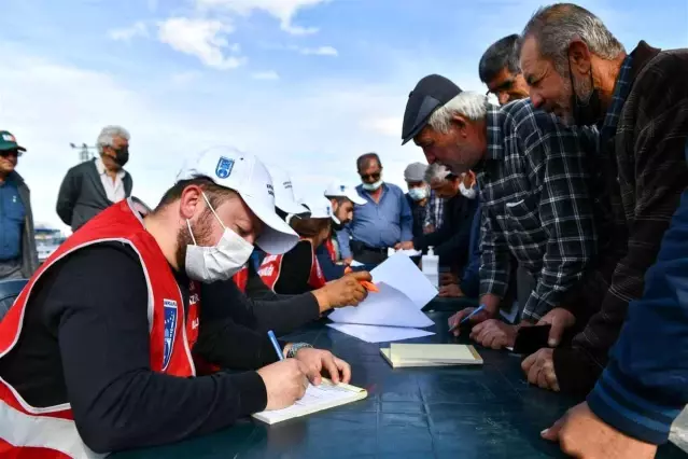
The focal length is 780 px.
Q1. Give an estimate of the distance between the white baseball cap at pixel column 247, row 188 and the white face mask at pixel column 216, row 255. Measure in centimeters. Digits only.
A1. 15.6

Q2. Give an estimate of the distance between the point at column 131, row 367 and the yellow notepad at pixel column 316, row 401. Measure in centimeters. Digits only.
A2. 33.9

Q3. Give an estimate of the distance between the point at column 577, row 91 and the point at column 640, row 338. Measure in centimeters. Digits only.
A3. 72.9

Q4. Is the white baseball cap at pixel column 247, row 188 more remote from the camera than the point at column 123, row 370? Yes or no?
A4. Yes

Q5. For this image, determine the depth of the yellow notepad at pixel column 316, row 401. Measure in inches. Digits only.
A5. 56.3

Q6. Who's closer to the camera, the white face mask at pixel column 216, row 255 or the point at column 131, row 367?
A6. point at column 131, row 367

